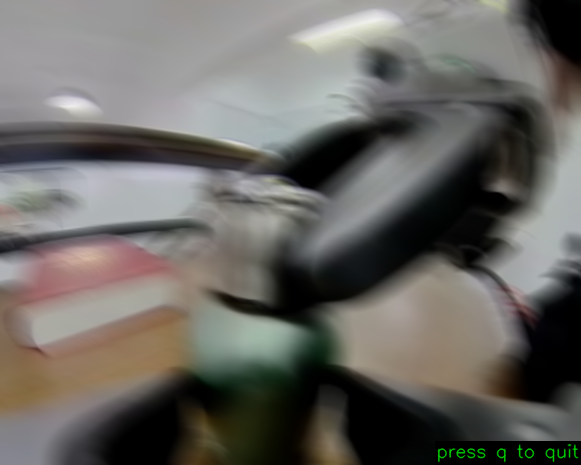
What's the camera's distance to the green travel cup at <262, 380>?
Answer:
About 0.07 metres.
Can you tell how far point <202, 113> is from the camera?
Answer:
About 2.88 metres.
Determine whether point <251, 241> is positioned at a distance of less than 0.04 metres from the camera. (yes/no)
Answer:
No.
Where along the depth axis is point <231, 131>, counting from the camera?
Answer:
About 3.57 metres.
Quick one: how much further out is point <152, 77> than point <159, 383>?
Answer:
About 2.59 metres.
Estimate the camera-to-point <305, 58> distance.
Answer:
About 3.24 metres.
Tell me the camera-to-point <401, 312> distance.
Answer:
About 0.29 metres.
